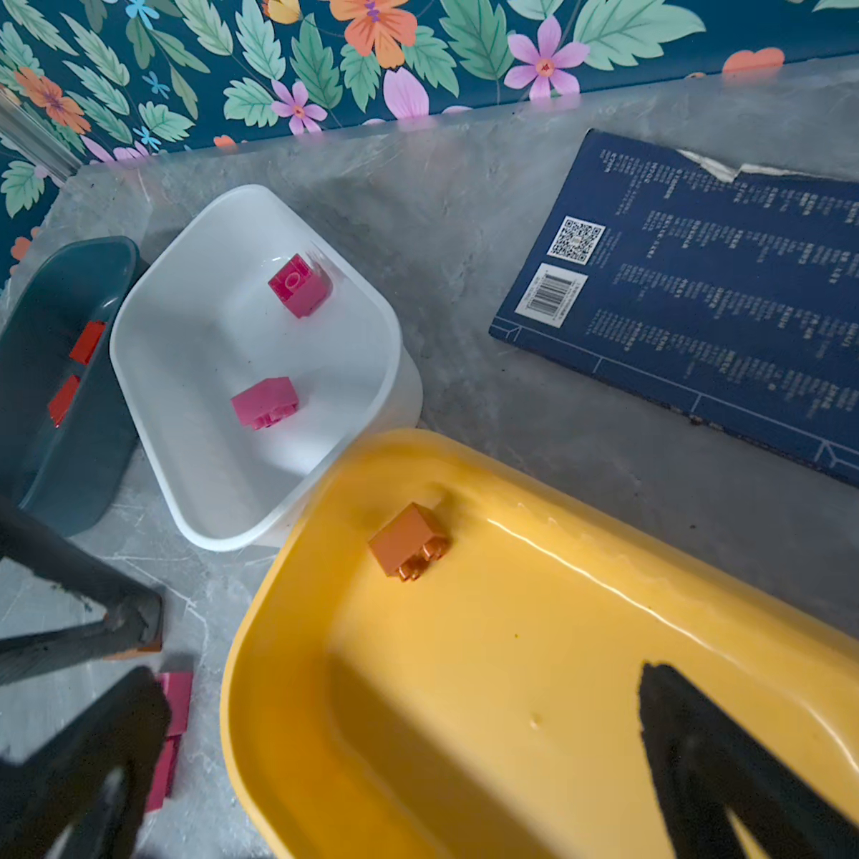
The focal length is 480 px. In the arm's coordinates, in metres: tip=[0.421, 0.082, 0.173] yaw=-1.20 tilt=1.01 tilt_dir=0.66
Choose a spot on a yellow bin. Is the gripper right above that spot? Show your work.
Yellow bin: pixel (431, 714)
Going straight down, the gripper lands at: (535, 695)
Gap right in the image ≈ -0.050 m
Gap up in the image ≈ -0.008 m
Image right, in the arm's axes = (cos(yaw), sin(yaw)) = (cos(-1.20), sin(-1.20)) = (0.362, -0.932)
Image up, in the arm's axes = (-sin(yaw), cos(yaw)) = (0.932, 0.362)
Move = gap right · image right + gap up · image up = -0.050 · (0.362, -0.932) + (-0.008) · (0.932, 0.362) = (-0.026, 0.044) m
Goal = tip + move = (0.421, 0.082) + (-0.026, 0.044) = (0.395, 0.126) m
Distance to move = √((-0.026)² + 0.044²) = 0.051 m
Lined up (within 0.02 m)? 0.051 ≥ 0.02, so no
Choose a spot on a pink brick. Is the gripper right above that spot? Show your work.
Pink brick: pixel (268, 401)
Going straight down, the gripper lands at: (535, 695)
Gap right in the image ≈ -0.147 m
Gap up in the image ≈ 0.160 m
Image right, in the arm's axes = (cos(yaw), sin(yaw)) = (cos(-1.20), sin(-1.20)) = (0.362, -0.932)
Image up, in the arm's axes = (-sin(yaw), cos(yaw)) = (0.932, 0.362)
Move = gap right · image right + gap up · image up = -0.147 · (0.362, -0.932) + 0.160 · (0.932, 0.362) = (0.096, 0.195) m
Goal = tip + move = (0.421, 0.082) + (0.096, 0.195) = (0.517, 0.277) m
Distance to move = √(0.096² + 0.195²) = 0.217 m
Lined up (within 0.02 m)? 0.217 ≥ 0.02, so no
